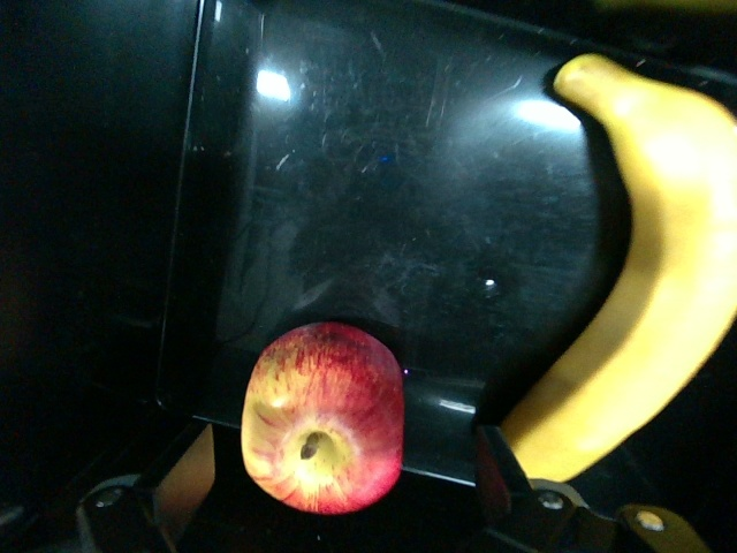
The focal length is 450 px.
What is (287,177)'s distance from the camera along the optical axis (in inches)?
7.84

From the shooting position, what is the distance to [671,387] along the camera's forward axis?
0.579 feet

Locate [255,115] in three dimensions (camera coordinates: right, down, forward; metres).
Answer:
(-0.051, -0.072, 0.192)

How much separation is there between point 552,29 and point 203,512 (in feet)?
0.817

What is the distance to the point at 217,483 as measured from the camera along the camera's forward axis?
21.1 cm

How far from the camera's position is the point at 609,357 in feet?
0.594

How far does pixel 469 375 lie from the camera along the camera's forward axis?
221 millimetres

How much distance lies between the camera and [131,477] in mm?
128

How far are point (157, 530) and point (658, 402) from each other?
0.599 ft

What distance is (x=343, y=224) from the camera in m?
0.204

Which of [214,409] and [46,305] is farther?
[214,409]

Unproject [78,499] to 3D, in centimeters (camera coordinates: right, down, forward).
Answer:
(-11.9, 8.8, 17.9)

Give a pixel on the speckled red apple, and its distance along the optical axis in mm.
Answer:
[325, 418], 160 mm

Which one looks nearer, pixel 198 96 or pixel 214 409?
pixel 198 96

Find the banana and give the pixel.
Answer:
(656,289)

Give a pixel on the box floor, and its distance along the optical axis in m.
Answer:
[380, 220], 0.202 m

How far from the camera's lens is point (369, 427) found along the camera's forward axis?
0.533ft

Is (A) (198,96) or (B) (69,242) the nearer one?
(B) (69,242)

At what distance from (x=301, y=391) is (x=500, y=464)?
0.236ft

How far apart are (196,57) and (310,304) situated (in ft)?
0.390
